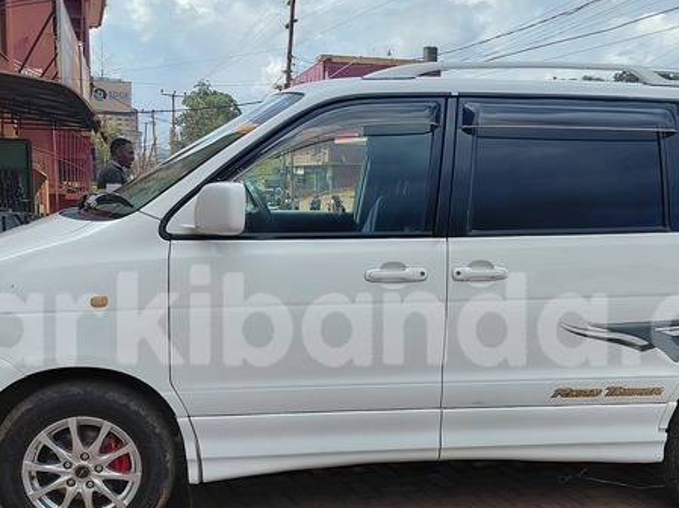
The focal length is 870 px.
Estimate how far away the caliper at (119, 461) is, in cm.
336.5
